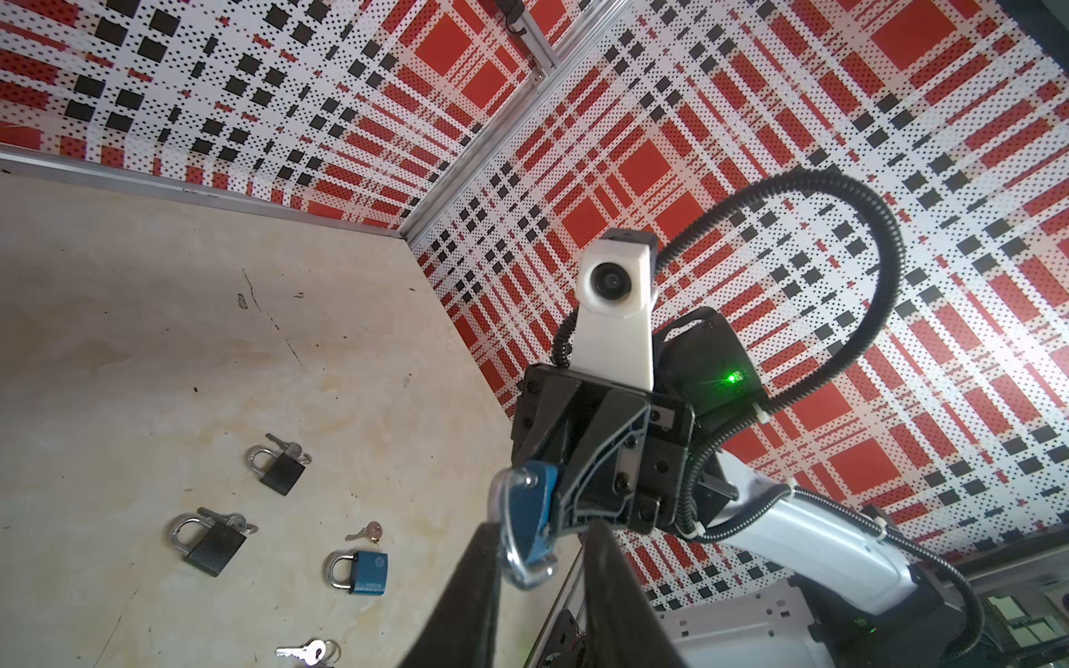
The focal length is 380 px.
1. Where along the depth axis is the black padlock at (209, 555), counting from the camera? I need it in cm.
31.4
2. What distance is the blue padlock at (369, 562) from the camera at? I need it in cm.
40.1
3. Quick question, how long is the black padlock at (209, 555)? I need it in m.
0.052
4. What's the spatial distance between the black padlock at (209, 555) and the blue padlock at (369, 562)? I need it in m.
0.140
